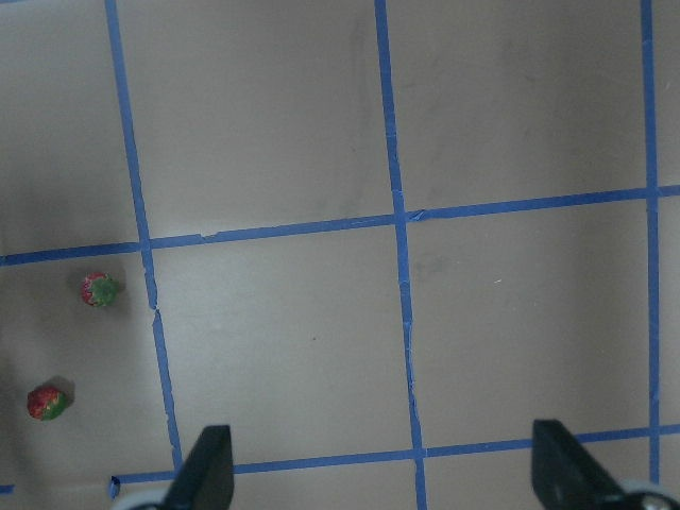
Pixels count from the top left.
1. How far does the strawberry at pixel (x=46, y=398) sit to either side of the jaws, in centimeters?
29.9cm to the left, more or less.
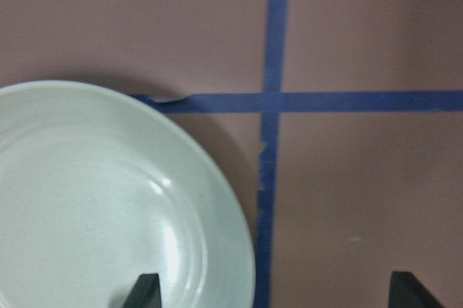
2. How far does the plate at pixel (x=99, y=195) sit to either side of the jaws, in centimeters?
9.5cm to the left, more or less.
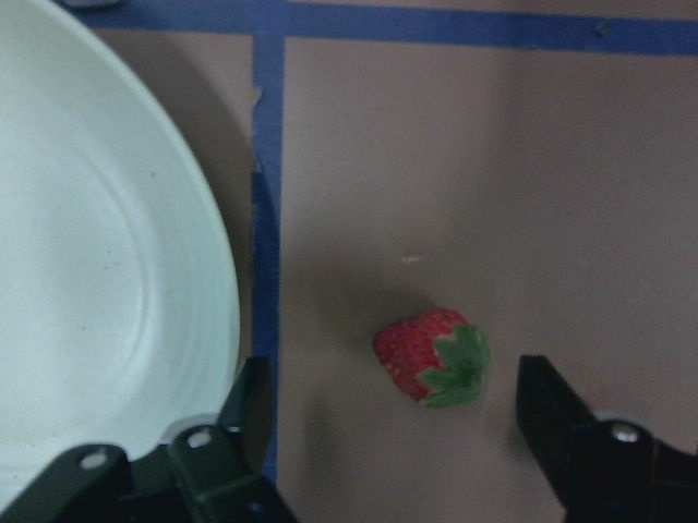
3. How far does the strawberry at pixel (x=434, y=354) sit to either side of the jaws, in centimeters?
1.2cm to the right, more or less.
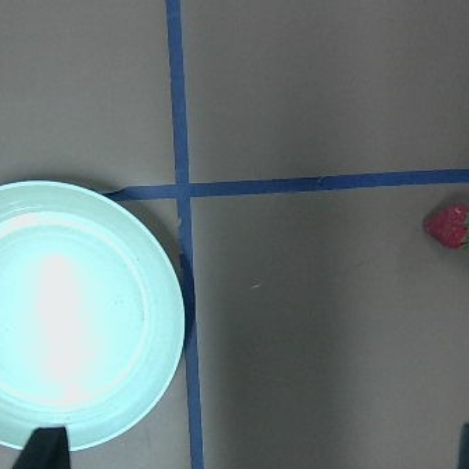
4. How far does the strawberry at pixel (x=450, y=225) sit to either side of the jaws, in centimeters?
14.5cm to the right, more or less.
